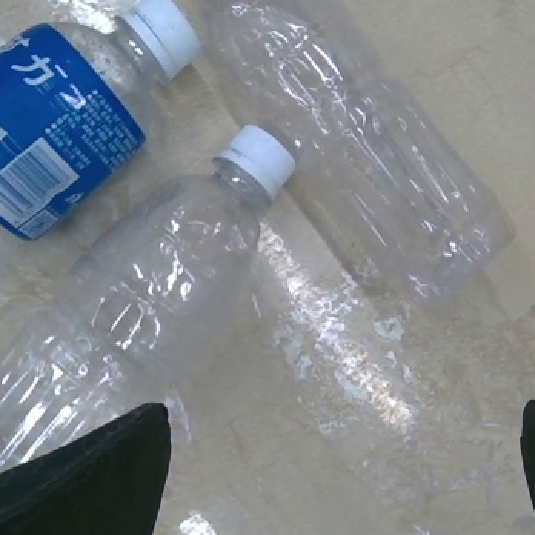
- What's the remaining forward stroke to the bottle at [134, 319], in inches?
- 3.4 inches
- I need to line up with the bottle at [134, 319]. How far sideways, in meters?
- 0.089 meters to the left
